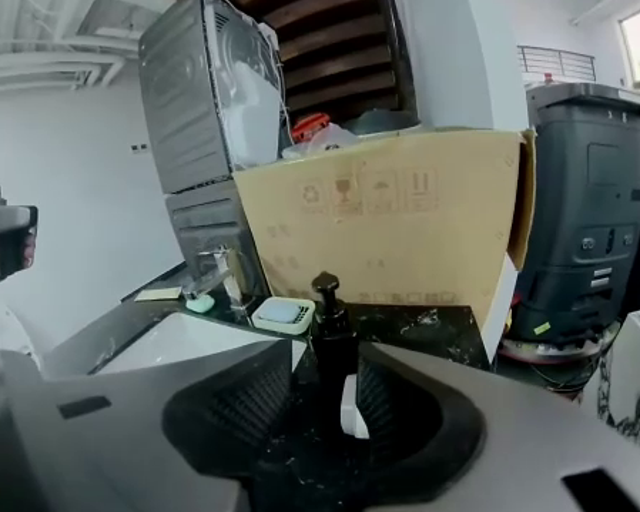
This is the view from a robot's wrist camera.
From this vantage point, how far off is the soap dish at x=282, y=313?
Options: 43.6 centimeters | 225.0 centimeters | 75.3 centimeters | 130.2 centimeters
43.6 centimeters
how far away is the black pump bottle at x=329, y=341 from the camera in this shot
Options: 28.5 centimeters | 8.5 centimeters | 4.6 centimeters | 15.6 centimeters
28.5 centimeters
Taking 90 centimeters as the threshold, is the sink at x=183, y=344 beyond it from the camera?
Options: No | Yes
No
